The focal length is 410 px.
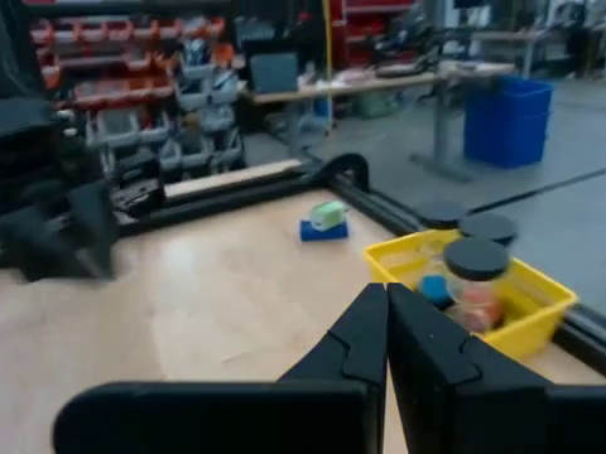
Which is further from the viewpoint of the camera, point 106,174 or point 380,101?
point 380,101

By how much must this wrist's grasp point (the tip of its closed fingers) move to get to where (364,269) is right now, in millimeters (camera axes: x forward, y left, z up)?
(355, -49, -30)

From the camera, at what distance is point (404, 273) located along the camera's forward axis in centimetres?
40.6

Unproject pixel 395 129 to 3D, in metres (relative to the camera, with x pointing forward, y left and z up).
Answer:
(4.000, -0.932, 0.976)

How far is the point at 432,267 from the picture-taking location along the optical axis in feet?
1.248

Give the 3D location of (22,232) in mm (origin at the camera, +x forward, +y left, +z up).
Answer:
(294, 188, -4)

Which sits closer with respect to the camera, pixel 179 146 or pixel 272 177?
pixel 272 177

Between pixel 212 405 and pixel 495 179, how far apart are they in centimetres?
299.2

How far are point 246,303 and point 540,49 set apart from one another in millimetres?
6172

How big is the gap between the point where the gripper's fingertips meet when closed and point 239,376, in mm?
265

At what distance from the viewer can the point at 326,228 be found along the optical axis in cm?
51.7

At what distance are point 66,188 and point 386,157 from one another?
3161 mm

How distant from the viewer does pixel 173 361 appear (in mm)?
367

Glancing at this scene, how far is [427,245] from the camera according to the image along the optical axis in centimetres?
37.5

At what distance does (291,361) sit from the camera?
34.9cm

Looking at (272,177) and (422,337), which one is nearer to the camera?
(422,337)

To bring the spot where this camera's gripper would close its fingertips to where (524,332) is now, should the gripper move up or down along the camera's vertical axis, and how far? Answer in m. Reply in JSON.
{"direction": "down", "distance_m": 0.059}

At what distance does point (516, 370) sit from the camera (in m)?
0.058

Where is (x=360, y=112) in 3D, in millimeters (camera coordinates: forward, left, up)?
(4416, -636, 1247)

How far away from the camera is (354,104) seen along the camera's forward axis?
4361mm

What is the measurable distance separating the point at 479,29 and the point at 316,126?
240.9cm

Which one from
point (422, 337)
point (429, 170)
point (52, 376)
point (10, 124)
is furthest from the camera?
point (429, 170)

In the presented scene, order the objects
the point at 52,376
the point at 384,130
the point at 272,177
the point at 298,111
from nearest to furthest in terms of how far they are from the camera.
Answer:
1. the point at 52,376
2. the point at 272,177
3. the point at 298,111
4. the point at 384,130

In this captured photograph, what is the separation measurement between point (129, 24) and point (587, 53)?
5.604 m

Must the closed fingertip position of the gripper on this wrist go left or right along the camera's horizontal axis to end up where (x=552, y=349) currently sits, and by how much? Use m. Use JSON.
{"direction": "right", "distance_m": 0.186}

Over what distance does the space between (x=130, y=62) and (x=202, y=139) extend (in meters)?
0.456

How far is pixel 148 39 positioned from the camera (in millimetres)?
1917
